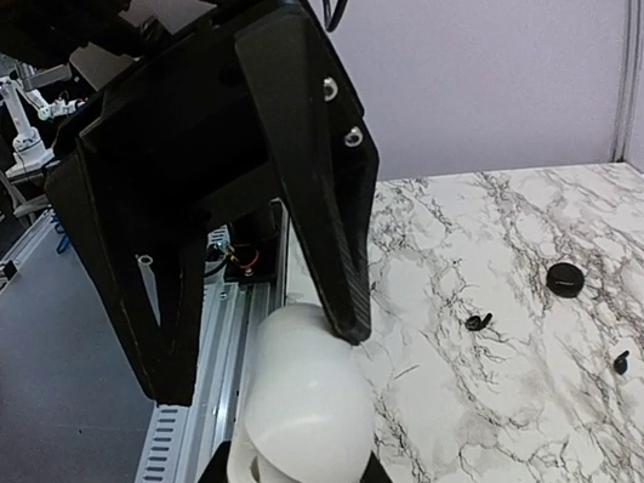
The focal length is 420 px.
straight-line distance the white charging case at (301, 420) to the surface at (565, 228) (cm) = 61.2
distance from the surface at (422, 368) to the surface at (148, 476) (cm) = 27.5
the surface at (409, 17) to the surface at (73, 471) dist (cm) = 78.7
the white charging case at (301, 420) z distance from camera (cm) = 6.0
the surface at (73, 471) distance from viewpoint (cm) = 30.6
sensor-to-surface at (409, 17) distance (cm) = 63.6
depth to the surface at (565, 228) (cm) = 54.9
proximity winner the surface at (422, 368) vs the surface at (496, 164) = surface at (422, 368)
